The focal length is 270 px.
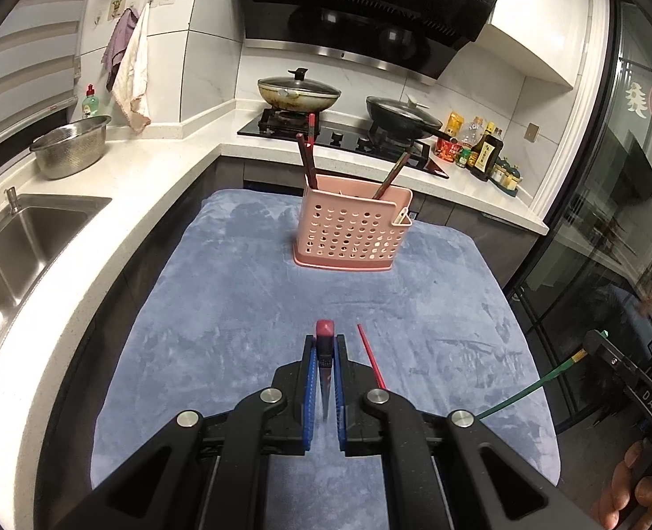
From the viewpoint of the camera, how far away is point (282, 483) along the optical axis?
0.218 metres

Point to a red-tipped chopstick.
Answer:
[324, 334]

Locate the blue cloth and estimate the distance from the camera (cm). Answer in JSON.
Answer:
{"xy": [245, 302], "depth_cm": 38.9}

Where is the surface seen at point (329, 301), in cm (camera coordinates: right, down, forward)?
(0.5, 5.7, 42.4)

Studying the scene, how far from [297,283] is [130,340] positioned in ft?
0.902

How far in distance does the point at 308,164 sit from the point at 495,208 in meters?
0.832

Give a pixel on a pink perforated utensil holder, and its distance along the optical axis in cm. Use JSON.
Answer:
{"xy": [351, 230], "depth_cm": 43.1}

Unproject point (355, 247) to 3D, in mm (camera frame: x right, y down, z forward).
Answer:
(49, -29, 458)

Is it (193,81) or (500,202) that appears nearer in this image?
(193,81)

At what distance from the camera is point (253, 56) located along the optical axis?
97.4cm

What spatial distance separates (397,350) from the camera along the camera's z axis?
380 mm

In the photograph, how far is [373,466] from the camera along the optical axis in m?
0.248

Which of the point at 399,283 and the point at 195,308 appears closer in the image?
the point at 195,308

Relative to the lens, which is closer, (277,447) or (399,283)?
(277,447)

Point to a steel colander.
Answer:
(72, 144)

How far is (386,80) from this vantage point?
3.501ft

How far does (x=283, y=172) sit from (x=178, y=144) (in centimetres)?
33.8

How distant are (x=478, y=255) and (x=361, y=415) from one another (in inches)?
27.62

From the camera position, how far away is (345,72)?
3.426ft

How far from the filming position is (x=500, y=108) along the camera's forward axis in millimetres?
1090

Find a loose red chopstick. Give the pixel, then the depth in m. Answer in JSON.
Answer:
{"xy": [372, 358], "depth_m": 0.360}

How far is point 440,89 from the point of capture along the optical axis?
1.070 metres

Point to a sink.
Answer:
(23, 241)
